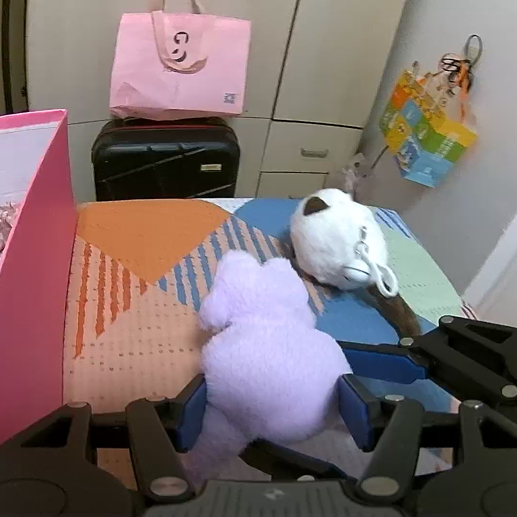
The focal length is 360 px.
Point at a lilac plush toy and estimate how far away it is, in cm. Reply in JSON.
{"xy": [268, 348], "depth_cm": 14.6}
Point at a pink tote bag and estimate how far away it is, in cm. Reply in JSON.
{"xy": [179, 58], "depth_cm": 66.3}
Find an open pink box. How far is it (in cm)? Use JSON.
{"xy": [27, 271], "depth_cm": 13.9}
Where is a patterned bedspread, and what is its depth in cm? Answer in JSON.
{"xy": [133, 338], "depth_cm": 22.5}
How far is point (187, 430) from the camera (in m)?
0.11
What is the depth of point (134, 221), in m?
0.31
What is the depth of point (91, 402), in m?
0.19
